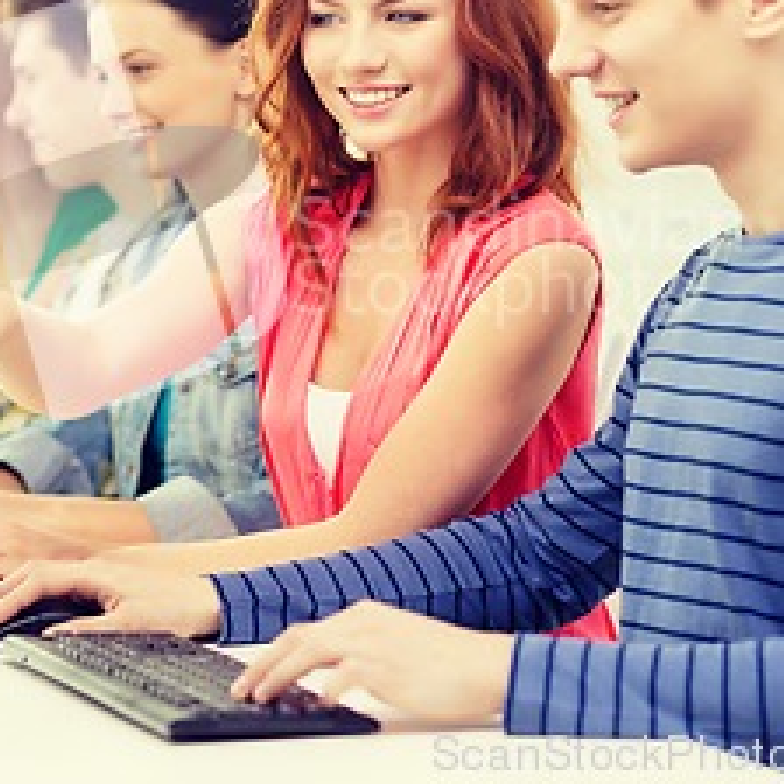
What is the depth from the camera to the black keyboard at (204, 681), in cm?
185.1
